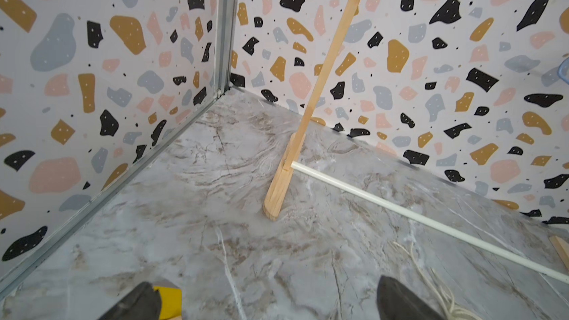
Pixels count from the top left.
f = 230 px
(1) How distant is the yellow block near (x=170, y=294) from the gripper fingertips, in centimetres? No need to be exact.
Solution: Roughly 22 cm.
